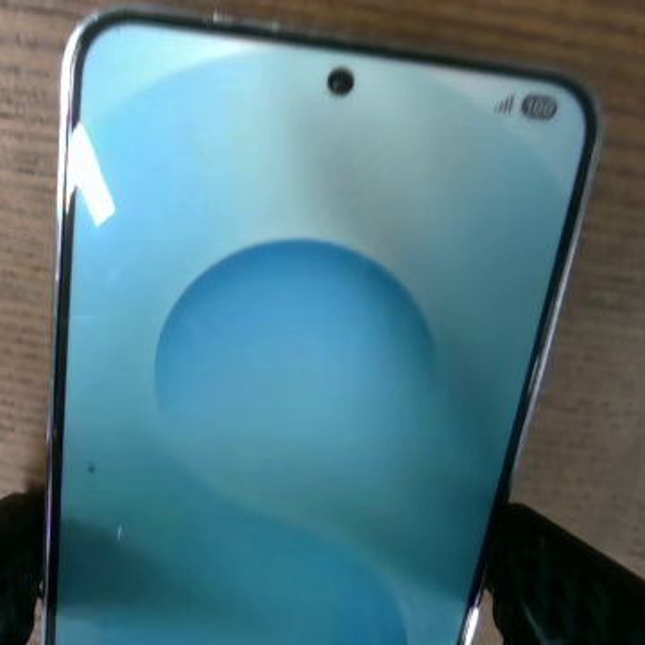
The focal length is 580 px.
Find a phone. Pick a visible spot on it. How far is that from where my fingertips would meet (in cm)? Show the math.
Where the fingertips would meet: at (267, 530), depth ≈ 9.5 cm
Phone: at (321, 194), depth ≈ 7.8 cm
Forward = object depth - fingertip depth = 7.8 - 9.5 = -1.7 cm
Right of the fingertips ≈ 0.7 cm
Down from the fingertips ≈ -5.1 cm
Distance = sqrt(forward^2 + right^2 + down^2) = sqrt((-1.7)^2 + 0.7^2 + (-5.1)^2) = 5.4 cm
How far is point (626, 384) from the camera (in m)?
0.094
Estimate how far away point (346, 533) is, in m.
0.090
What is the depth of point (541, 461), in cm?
9.8
